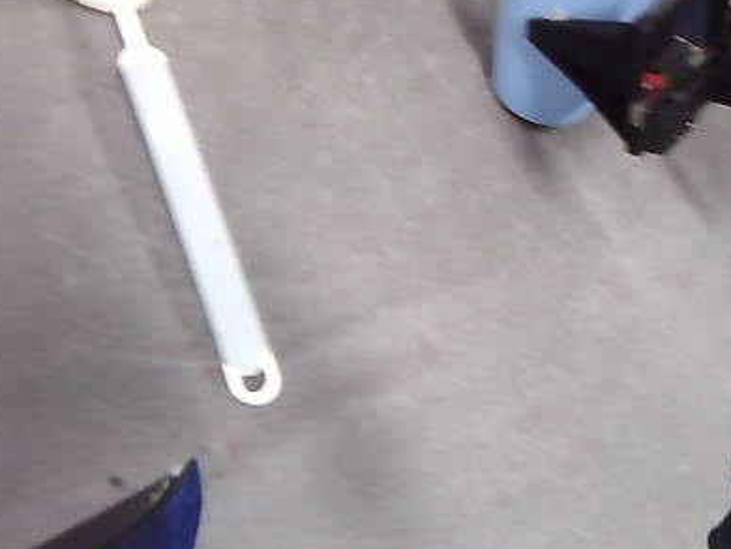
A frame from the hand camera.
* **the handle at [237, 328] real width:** 2.0 centimeters
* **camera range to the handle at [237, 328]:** 34.7 centimeters
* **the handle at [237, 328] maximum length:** 17.1 centimeters
